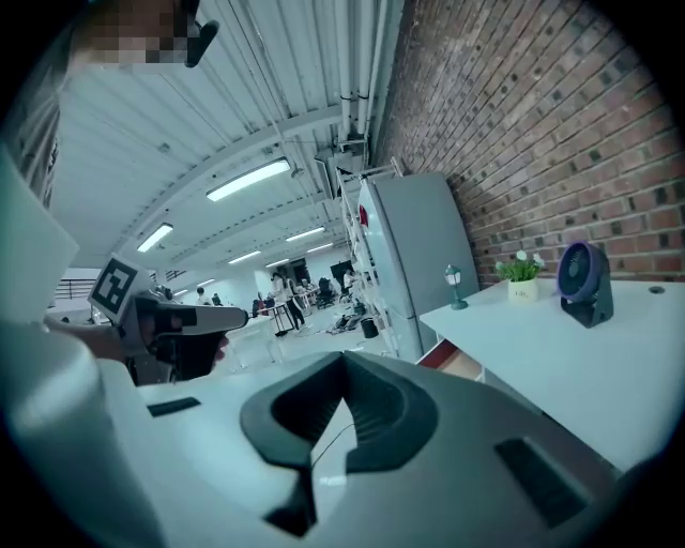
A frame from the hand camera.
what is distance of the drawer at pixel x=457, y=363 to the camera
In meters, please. 0.56
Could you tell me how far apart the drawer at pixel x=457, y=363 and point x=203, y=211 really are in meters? 3.93
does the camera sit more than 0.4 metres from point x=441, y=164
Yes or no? Yes.
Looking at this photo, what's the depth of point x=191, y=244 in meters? 3.31
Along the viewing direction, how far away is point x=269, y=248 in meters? 3.98
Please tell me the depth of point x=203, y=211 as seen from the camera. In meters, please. 2.40
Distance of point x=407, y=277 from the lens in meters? 0.85
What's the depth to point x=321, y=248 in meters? 4.09
